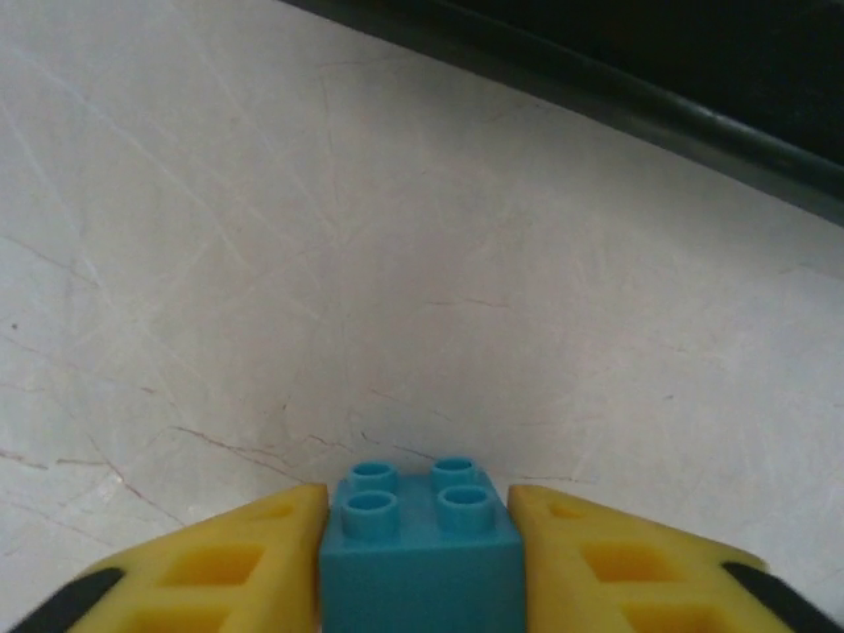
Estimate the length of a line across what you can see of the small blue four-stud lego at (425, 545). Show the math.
Physical span ≈ 3.0 cm
Opposite edges: (322, 545), (521, 545)
Apparent span = 521 − 322 = 199 px
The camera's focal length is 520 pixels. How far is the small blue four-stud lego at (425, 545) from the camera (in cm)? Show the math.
Depth = focal length × physical span ÷ apparent span = 520 × 3.0 ÷ 199 = 7.8 cm
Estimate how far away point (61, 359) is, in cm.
10.3
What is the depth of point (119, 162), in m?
0.101
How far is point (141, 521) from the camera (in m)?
0.106
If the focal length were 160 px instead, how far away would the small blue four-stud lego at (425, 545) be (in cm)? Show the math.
Depth = focal length × physical span ÷ apparent span = 160 × 3.0 ÷ 199 = 2.4 cm
